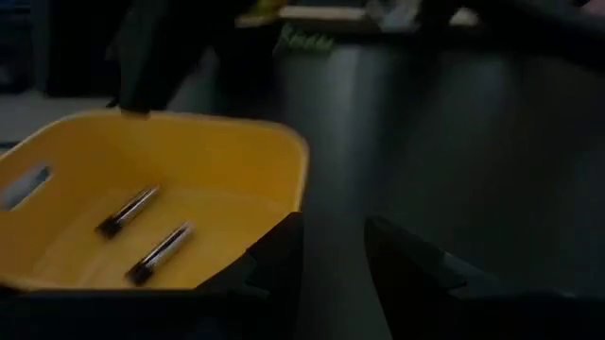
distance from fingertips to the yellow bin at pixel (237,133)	4.1 inches
